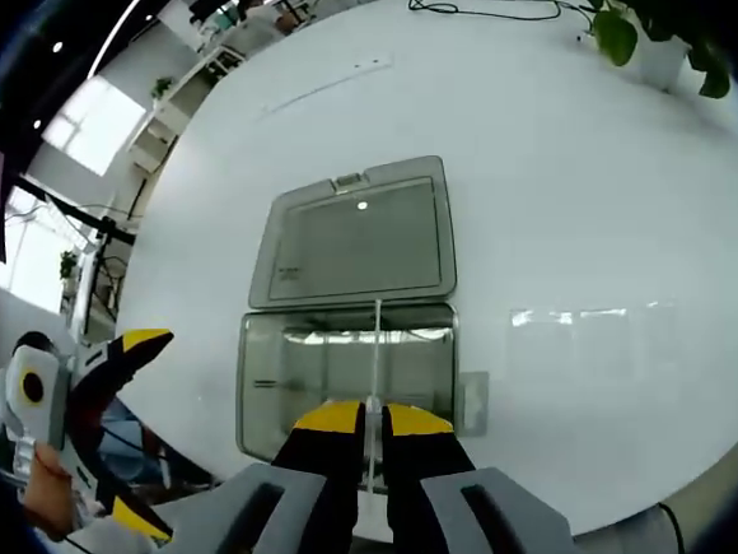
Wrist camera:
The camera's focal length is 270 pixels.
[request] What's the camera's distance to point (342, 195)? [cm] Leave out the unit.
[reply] 22.7
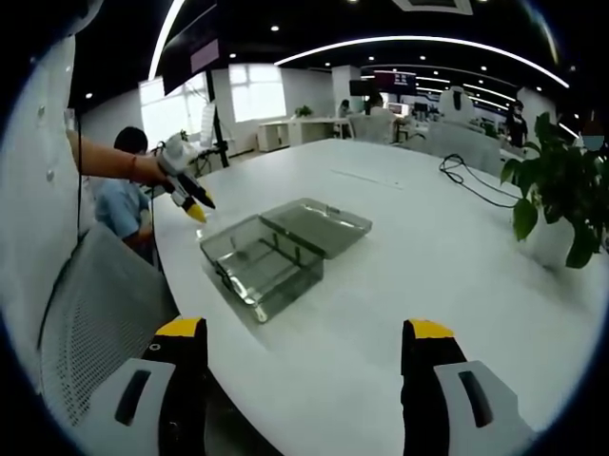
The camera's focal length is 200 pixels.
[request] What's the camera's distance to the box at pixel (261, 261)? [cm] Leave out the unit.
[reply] 31.4
